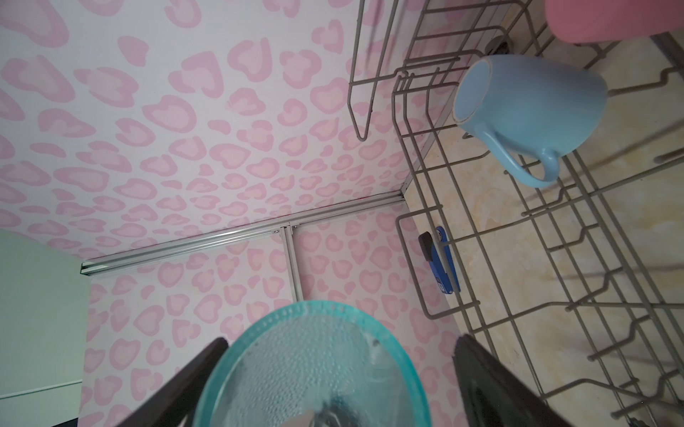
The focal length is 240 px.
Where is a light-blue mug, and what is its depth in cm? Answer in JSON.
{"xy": [529, 103], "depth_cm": 20.8}
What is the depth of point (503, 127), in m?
0.221
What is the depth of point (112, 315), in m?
0.644
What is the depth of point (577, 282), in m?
0.318
